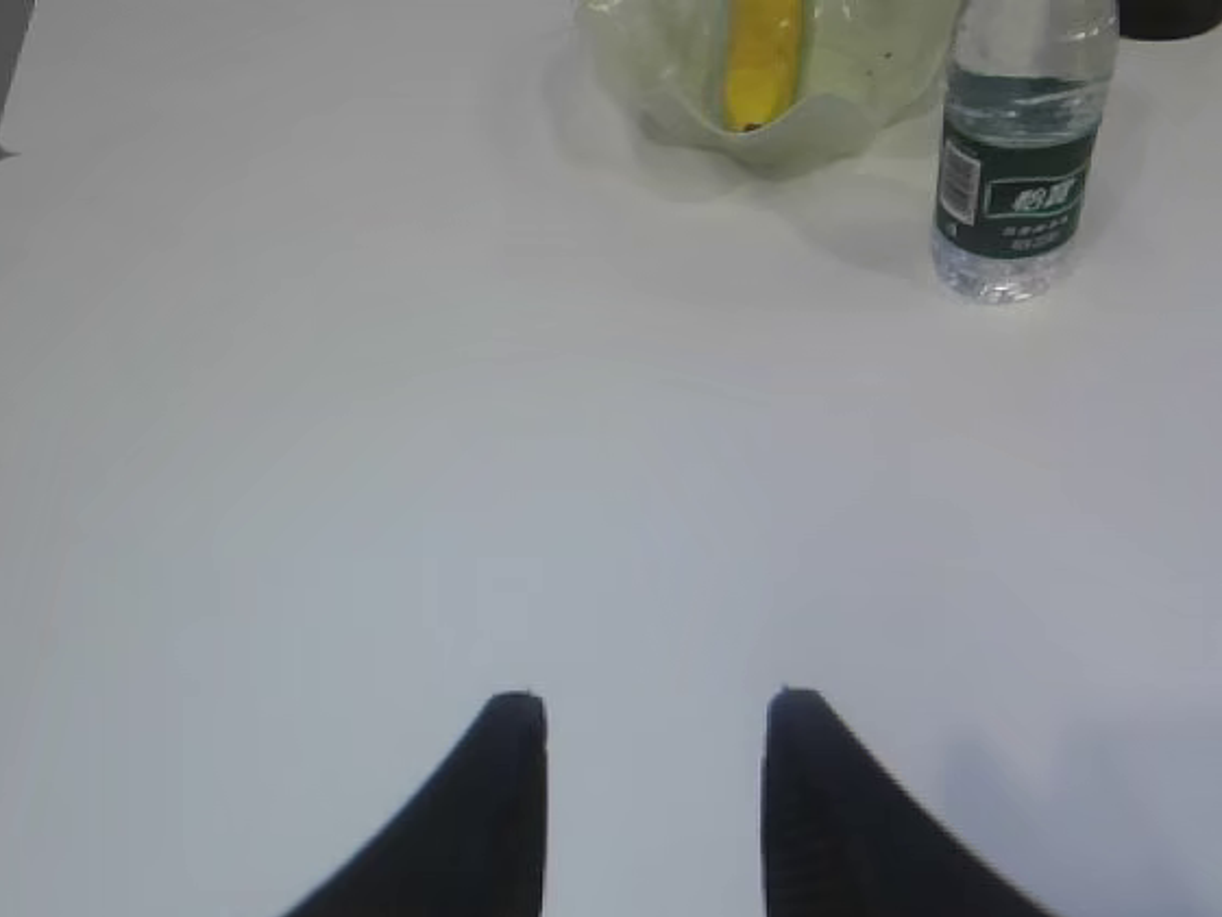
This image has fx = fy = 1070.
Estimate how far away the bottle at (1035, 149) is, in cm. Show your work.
Physical size ≈ 5.9 cm
Edges: (939, 141), (1093, 155)
Apparent size = √((1093 − 939)² + (155 − 141)²) = 155 px
Distance = focal length × physical size ÷ apparent size = 1070 × 5.9 ÷ 155 = 40.7 cm
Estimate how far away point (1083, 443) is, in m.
0.420
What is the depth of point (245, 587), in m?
0.435
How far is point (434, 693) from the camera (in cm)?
39.3
